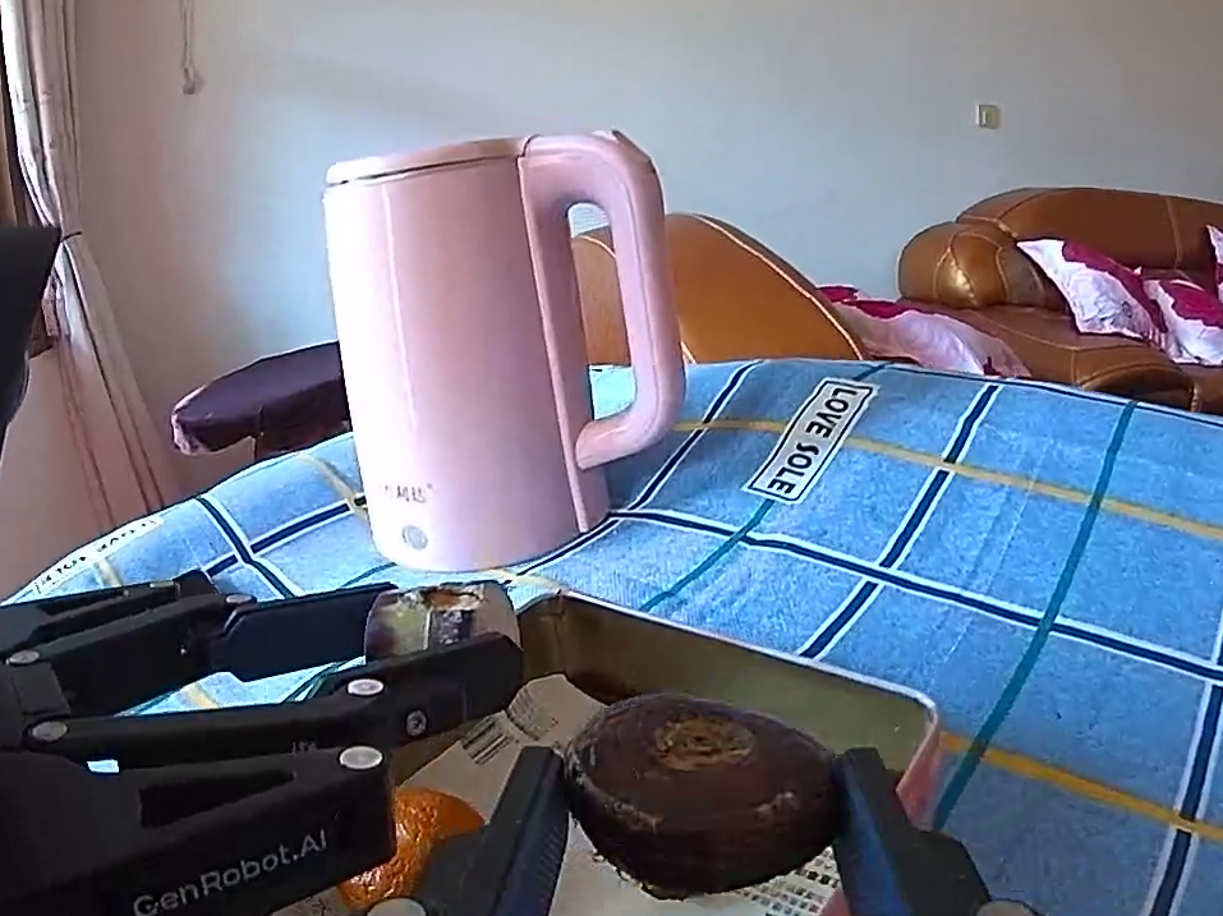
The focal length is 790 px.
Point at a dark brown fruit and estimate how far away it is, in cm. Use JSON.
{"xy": [704, 790], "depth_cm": 10.6}
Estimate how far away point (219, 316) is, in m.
1.905
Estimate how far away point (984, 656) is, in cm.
29.0
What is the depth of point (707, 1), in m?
1.895
